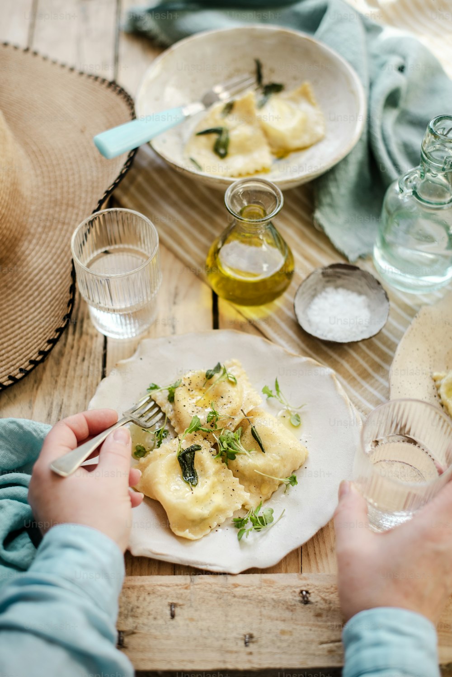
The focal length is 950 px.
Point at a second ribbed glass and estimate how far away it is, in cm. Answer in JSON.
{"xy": [118, 270], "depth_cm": 80.3}
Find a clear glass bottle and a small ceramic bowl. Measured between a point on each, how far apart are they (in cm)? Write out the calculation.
Clear glass bottle: at (250, 246), depth ≈ 78.5 cm
Small ceramic bowl: at (277, 68), depth ≈ 92.9 cm
Difference across the image ≈ 19.2 cm
Depth difference = 92.9 − 78.5 = 14.4 cm
Distance = √(difference across the image² + depth difference²) = √(19.2² + 14.4²) = 24.0 cm
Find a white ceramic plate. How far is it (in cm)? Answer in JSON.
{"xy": [314, 432], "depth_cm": 72.5}
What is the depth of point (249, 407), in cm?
72.0
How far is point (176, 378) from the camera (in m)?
0.753
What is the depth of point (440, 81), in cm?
92.3
